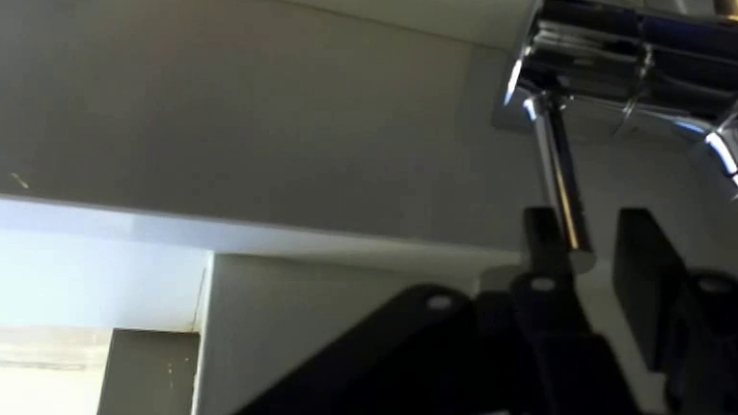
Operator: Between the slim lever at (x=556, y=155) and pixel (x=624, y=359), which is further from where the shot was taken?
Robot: pixel (x=624, y=359)
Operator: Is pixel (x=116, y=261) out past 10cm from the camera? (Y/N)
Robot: Y.
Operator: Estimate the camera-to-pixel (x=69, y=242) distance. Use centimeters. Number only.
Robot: 23.4
